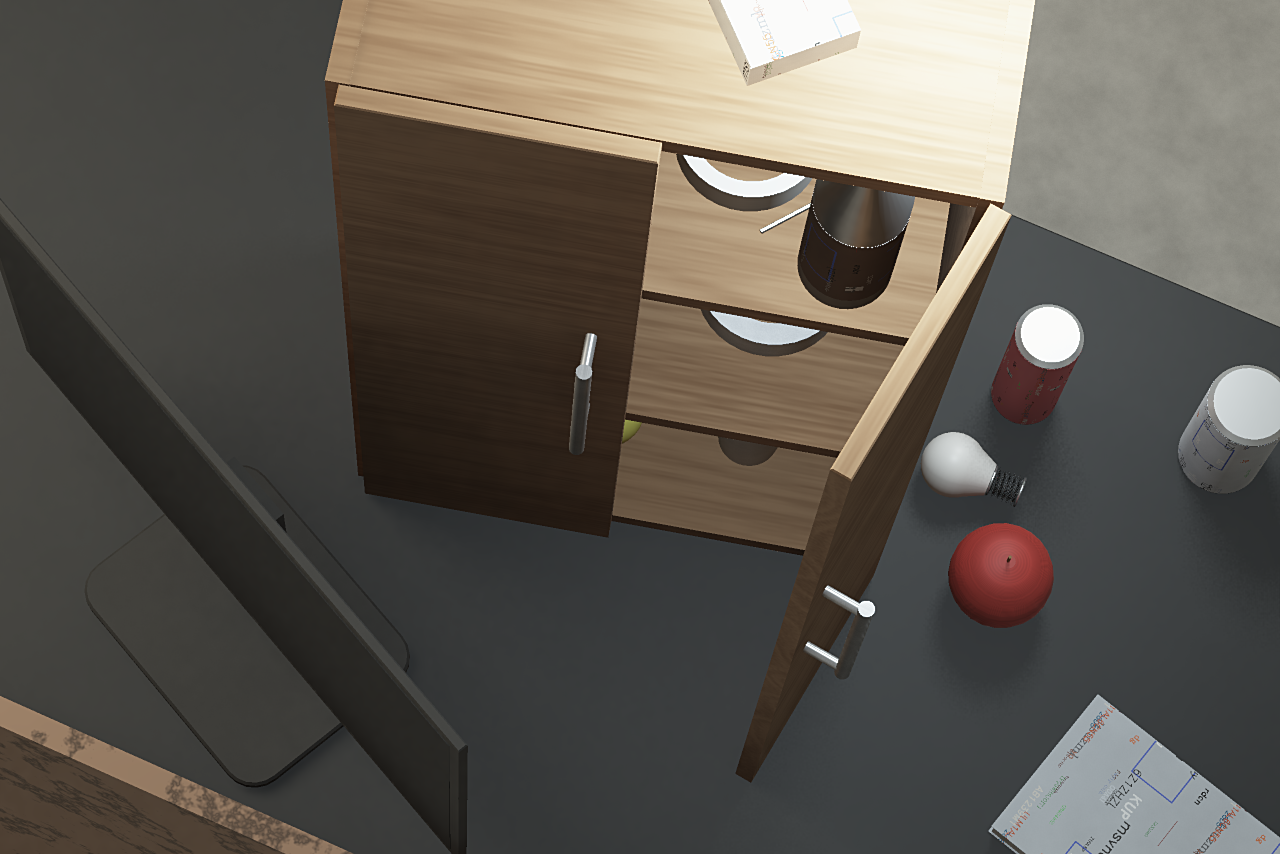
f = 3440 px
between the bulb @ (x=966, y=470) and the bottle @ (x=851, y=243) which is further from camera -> the bulb
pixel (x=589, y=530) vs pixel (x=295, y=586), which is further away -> pixel (x=589, y=530)
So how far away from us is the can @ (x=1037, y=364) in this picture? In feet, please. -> 8.6 ft
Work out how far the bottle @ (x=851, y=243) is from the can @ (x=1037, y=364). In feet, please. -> 1.7 ft
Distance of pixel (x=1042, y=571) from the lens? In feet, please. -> 8.6 ft
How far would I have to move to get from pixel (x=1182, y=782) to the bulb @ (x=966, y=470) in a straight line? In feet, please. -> 1.0 ft
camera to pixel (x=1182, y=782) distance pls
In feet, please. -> 8.6 ft
